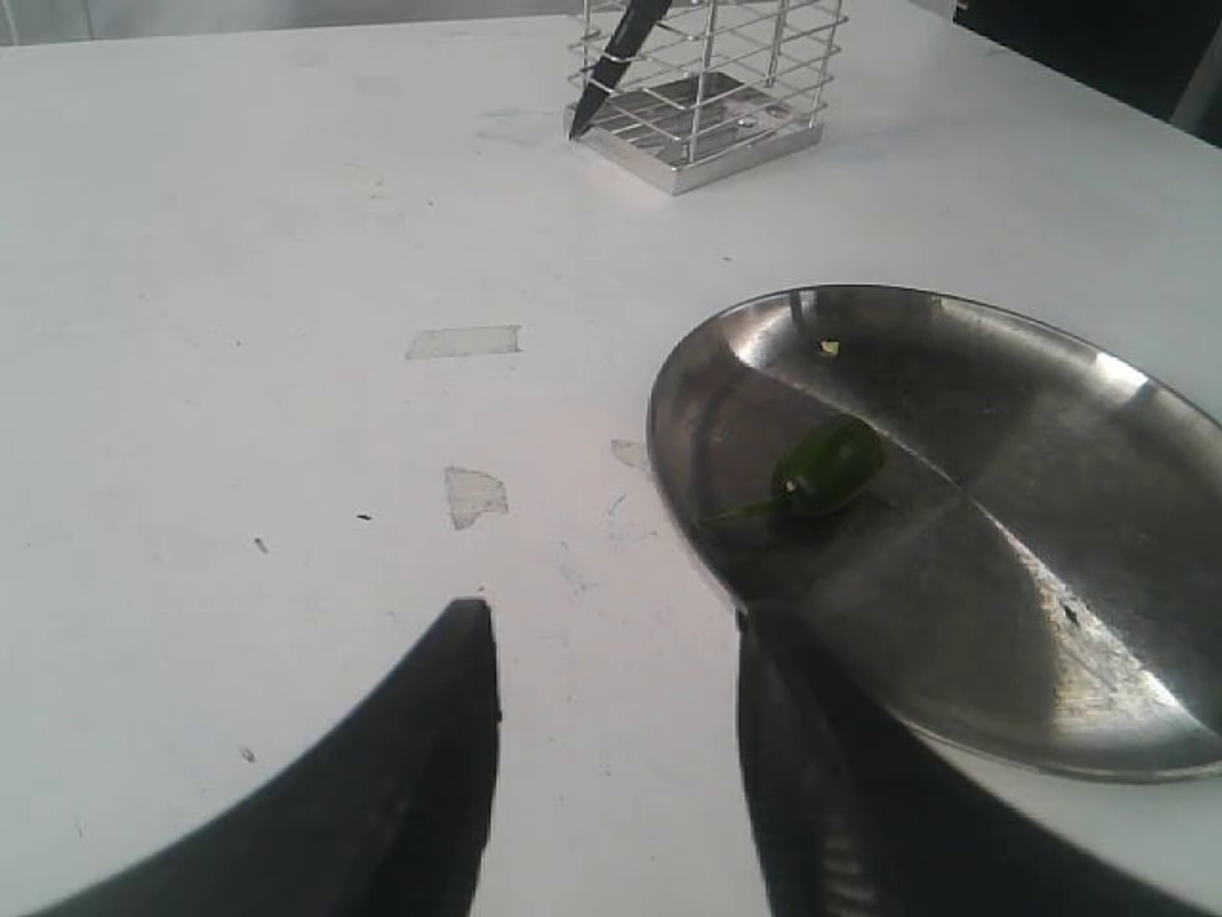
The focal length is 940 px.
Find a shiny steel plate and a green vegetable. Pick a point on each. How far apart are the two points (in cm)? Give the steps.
Shiny steel plate: at (1020, 583), depth ≈ 33.9 cm
Green vegetable: at (821, 476), depth ≈ 34.1 cm
Difference across the image ≈ 8.0 cm
Depth difference = 34.1 - 33.9 = 0.2 cm
Distance = √(difference across the image² + depth difference²) = √(8.0² + 0.2²) = 8.0 cm
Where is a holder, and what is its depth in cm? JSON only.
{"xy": [718, 96], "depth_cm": 62.6}
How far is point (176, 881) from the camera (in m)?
0.063
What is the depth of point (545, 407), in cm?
38.1
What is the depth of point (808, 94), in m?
0.732
